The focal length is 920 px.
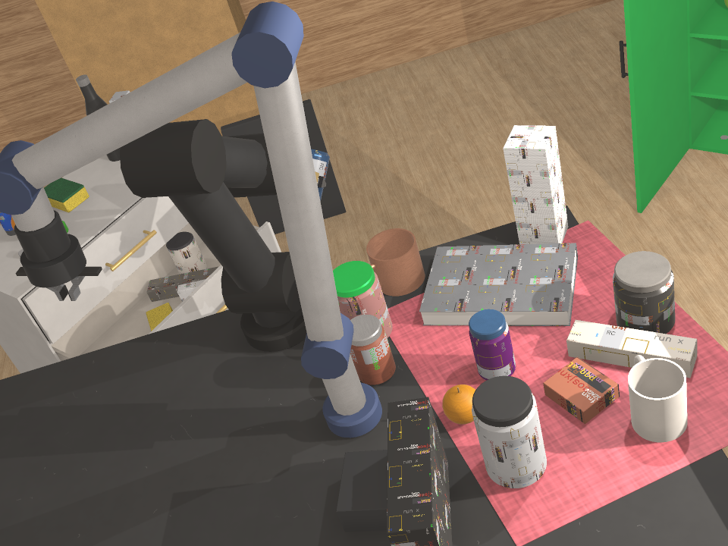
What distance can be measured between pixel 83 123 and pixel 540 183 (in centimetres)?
77.0

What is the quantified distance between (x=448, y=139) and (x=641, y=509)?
2.394 metres

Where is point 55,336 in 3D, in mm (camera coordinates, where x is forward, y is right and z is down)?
(2109, -709, 146)

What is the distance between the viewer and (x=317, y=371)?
1.344 meters

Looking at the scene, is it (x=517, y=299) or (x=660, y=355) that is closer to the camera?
(x=660, y=355)

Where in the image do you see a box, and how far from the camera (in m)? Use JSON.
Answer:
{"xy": [629, 345], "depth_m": 1.384}

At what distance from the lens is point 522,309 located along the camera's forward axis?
1.502 meters

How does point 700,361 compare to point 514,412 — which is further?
point 700,361

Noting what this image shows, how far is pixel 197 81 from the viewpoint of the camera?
41.59 inches

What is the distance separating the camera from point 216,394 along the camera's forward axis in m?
1.576

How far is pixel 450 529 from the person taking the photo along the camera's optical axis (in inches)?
49.09

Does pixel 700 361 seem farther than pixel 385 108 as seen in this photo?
No

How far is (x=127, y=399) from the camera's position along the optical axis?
5.321 feet

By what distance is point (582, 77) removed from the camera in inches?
140.52

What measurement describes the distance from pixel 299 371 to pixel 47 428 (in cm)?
46.1

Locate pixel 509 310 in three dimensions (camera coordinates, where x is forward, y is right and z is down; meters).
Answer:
(1.507, 0.240, 0.062)

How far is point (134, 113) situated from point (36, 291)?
1.070 m

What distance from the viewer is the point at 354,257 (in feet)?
10.054
